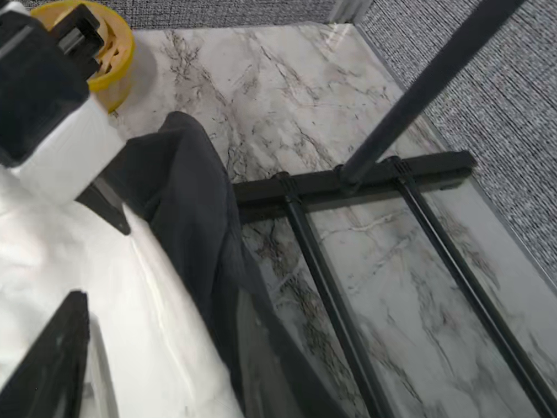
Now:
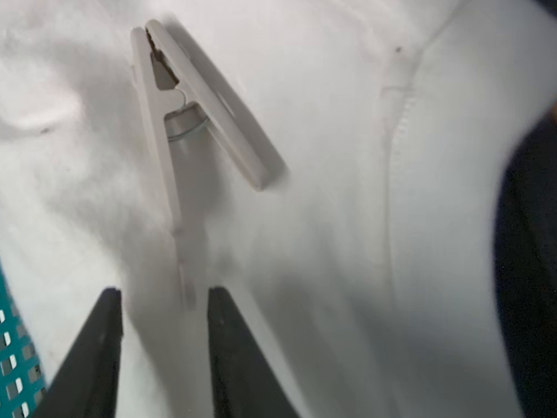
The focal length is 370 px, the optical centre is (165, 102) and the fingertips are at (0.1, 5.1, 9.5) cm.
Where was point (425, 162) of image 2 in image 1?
out of view
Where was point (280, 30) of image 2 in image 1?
[142, 362]
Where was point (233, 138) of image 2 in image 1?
[102, 411]
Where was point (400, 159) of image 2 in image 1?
out of view
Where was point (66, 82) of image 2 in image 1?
[20, 336]
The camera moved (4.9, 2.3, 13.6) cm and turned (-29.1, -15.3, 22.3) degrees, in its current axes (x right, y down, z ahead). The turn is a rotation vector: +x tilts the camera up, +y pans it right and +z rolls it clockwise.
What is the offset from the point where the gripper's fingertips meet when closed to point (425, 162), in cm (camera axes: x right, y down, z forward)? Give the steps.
Match in image 1: out of view, so can't triangulate
Depth by eye ≈ 8.4 cm
Right of the camera = (x − centre x) × depth ÷ focal length = (425 − 165) × 8.4 ÷ 370 = 5.9 cm
Down from the camera = (y − centre y) × depth ÷ focal length = (162 − 102) × 8.4 ÷ 370 = 1.4 cm
Offset = (right, down, depth) − fingertips = (5.9, 1.4, 8.4) − (0.1, 5.1, 9.5) = (5.8, -3.7, -1.1) cm
Between the fingers? no
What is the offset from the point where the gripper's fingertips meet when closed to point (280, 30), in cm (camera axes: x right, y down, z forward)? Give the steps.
Match in image 1: (142, 362)
Lens distortion: small, but non-square pixels can throw off triangulation
Depth by eye ≈ 10.6 cm
Right of the camera ≈ 3.3 cm
Down from the camera ≈ -1.9 cm
Offset = (right, down, depth) − fingertips = (3.3, -1.9, 10.6) − (0.1, 5.1, 9.5) = (3.2, -7.0, 1.1) cm
Between the fingers? no
